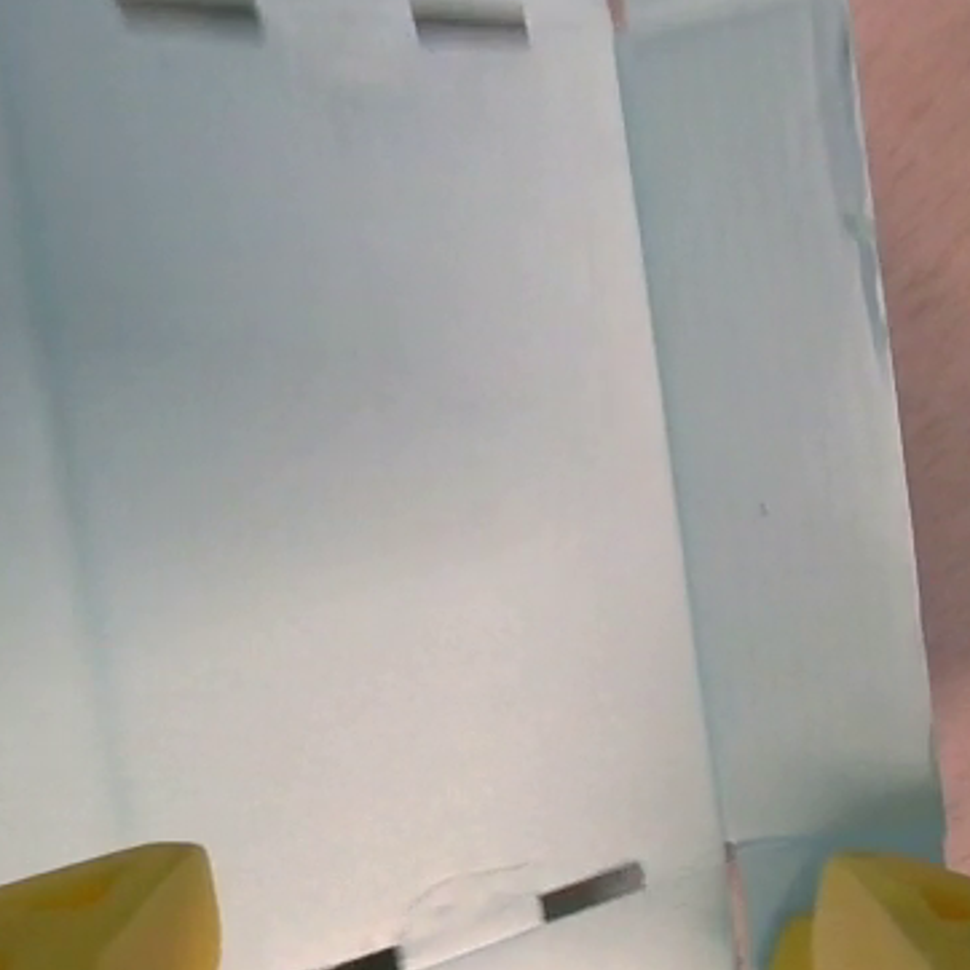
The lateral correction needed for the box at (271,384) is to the left.
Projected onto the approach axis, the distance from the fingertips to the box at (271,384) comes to 91 mm.
